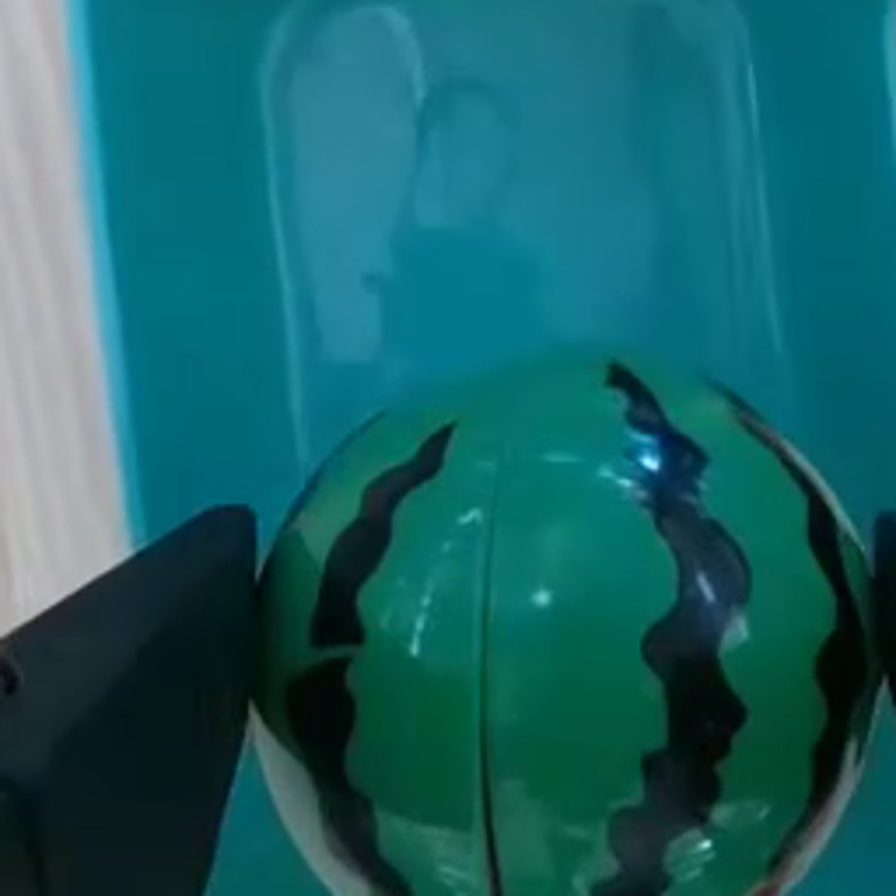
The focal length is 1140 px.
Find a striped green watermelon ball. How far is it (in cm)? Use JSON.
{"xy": [568, 666], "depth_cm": 8.5}
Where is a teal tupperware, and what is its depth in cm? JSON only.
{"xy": [491, 61], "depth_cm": 18.7}
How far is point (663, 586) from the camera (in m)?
0.087
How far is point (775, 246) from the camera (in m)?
0.188
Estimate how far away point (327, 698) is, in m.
0.090
